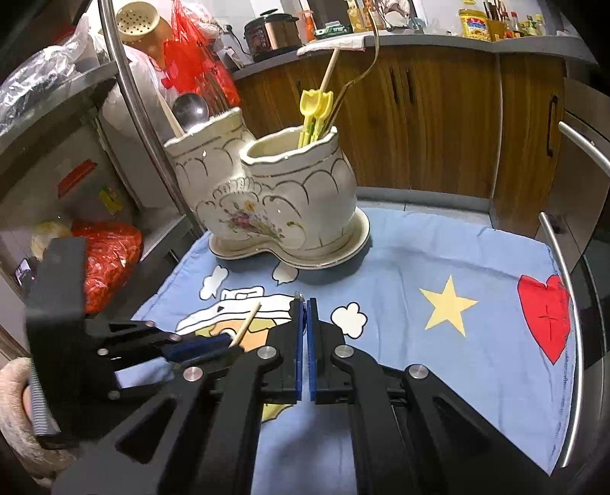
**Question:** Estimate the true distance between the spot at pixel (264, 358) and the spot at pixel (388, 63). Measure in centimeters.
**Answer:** ~97 centimeters

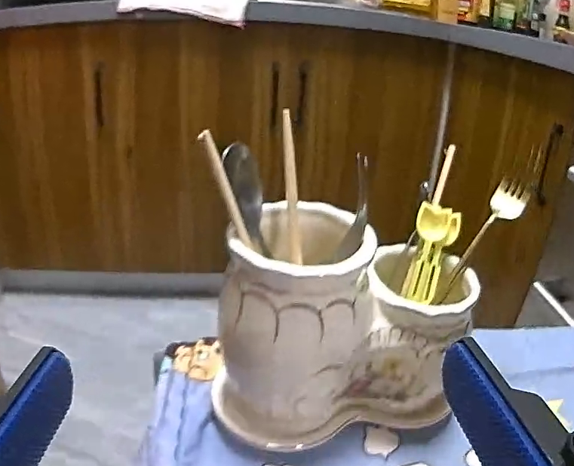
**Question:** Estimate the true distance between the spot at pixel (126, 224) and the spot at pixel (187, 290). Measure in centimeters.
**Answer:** ~26 centimeters

